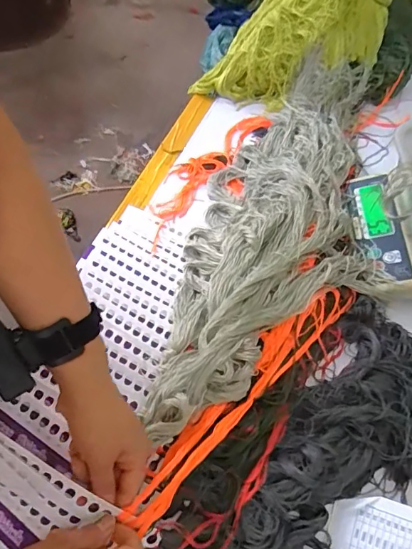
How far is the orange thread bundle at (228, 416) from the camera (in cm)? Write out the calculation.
Edges: (335, 288), (124, 524)
Real span ≈ 37.3 cm
Span in the image = sqrt((335 - 124)^2 + (524 - 288)^2) = 317 px
Focal length ≈ 460 px
Depth = focal length * real span / span in the image = 460 * 37.3 / 317 = 54.1 cm
